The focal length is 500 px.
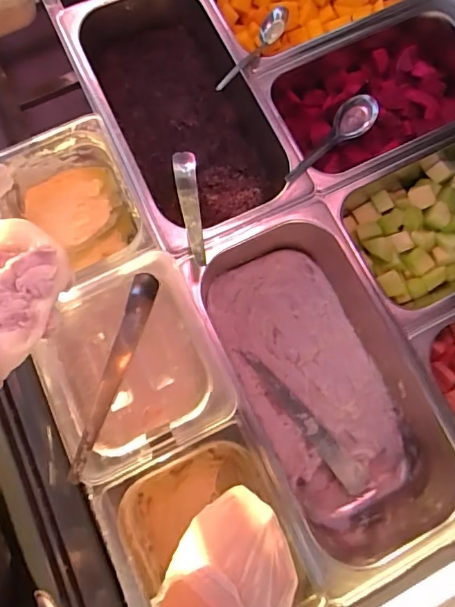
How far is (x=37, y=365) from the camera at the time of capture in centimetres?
48.7

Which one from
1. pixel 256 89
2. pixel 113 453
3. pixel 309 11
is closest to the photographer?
pixel 113 453

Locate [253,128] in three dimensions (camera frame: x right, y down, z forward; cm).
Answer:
(3.2, -22.1, 60.7)

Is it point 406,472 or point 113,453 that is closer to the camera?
point 113,453

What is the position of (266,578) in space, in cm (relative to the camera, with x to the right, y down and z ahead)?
(2.6, 18.7, 39.4)

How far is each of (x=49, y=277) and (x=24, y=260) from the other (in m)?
0.022

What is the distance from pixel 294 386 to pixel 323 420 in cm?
4.5

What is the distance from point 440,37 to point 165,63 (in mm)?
358

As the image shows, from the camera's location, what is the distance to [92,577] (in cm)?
56.9

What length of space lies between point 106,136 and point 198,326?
0.760 ft

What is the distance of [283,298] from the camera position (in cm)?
59.8

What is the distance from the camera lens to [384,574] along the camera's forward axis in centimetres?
50.4

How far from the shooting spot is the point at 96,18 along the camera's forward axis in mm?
578

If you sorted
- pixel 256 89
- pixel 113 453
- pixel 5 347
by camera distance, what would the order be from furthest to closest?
pixel 256 89 > pixel 113 453 > pixel 5 347

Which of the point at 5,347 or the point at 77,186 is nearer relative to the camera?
the point at 5,347

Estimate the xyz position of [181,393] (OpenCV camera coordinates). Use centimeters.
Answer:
(-4.5, 8.1, 49.7)

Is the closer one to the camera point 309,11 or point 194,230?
point 194,230

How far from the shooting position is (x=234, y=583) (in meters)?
0.384

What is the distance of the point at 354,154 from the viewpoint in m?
0.610

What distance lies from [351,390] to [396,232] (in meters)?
0.188

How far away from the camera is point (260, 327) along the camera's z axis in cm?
59.2

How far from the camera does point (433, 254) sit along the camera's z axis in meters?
0.597

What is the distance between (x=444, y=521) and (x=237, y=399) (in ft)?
0.682
